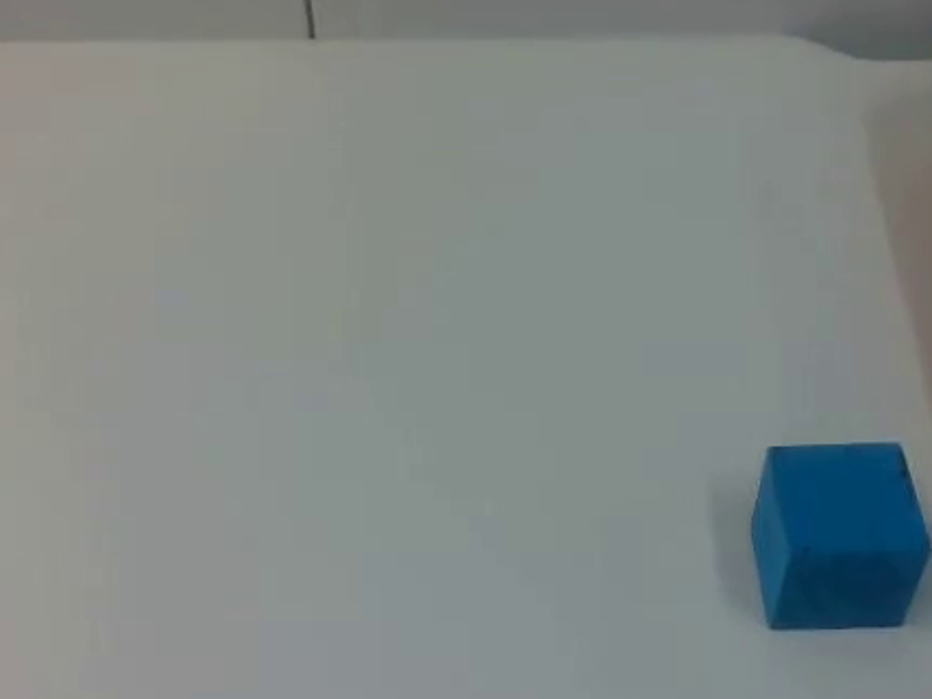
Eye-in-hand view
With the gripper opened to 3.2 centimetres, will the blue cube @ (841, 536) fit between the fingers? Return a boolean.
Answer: false
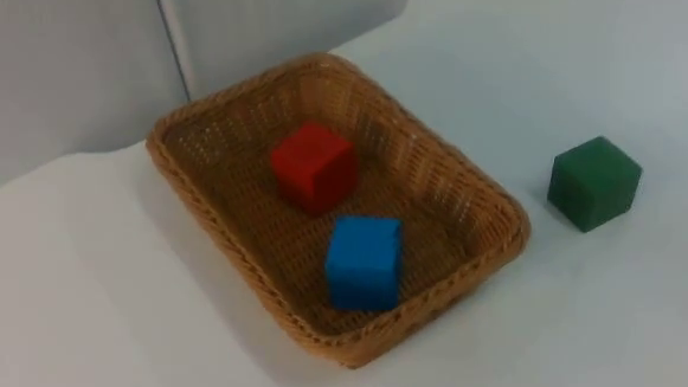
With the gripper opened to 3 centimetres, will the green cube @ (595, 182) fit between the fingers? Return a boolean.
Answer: false
